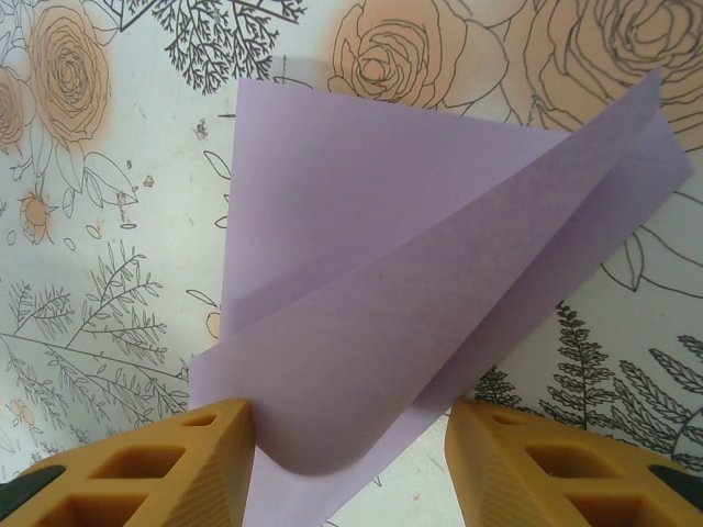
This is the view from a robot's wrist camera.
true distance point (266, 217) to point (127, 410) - 101 mm
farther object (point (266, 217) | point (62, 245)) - point (62, 245)
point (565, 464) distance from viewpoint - 73 mm
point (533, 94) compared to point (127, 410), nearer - point (533, 94)
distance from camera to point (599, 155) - 66 mm
